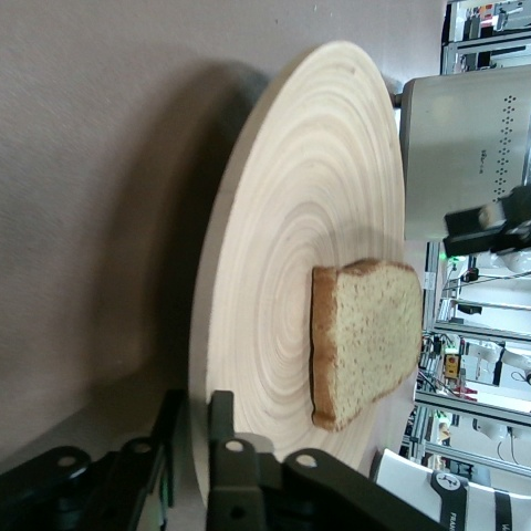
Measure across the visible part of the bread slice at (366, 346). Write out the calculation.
Actual span ~ 11.2 cm
Opposite edges: (366, 260), (366, 406)
Apparent span = 406 - 260 = 146 px
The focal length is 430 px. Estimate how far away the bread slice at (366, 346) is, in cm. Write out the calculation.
Depth = focal length * actual span / apparent span = 430 * 11.2 / 146 = 33.0 cm
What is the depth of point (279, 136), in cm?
20.0
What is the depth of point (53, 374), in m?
0.136
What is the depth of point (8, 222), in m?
0.118
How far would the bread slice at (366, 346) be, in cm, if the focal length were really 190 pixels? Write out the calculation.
Depth = focal length * actual span / apparent span = 190 * 11.2 / 146 = 14.6 cm
